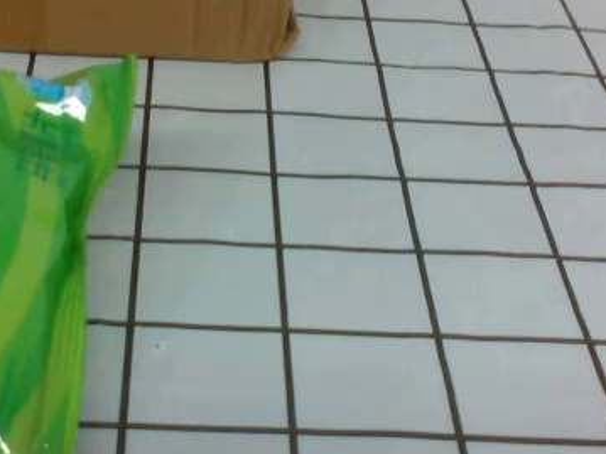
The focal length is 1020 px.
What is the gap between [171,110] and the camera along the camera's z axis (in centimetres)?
40.0

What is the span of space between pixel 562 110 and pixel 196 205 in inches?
6.52

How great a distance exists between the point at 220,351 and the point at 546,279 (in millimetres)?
117

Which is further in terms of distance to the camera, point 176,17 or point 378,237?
point 176,17

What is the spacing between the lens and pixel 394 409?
0.983 feet

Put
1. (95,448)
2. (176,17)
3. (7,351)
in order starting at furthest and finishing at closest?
(176,17)
(95,448)
(7,351)

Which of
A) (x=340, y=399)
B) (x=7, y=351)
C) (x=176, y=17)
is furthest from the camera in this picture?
(x=176, y=17)

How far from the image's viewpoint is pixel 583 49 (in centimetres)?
47.1

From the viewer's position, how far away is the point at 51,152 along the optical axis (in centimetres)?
28.6

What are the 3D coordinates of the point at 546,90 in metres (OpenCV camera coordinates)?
(0.101, -0.057, 0.443)

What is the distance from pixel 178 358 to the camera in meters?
0.303

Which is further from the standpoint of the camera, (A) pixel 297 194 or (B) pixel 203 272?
(A) pixel 297 194

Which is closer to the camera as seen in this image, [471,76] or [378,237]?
[378,237]

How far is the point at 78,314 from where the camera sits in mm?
266

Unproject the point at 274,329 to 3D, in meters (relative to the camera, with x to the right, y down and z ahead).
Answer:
(-0.009, 0.032, 0.317)

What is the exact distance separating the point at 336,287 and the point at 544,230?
0.277 feet

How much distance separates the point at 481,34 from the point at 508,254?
5.83 inches

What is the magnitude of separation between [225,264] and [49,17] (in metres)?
0.138

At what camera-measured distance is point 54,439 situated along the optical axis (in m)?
0.246

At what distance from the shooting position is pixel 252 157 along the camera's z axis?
1.258 ft

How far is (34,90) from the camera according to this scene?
29.8 centimetres

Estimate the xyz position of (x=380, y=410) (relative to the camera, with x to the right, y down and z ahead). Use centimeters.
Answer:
(2.3, 5.4, 29.8)

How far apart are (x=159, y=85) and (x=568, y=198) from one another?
0.164 m
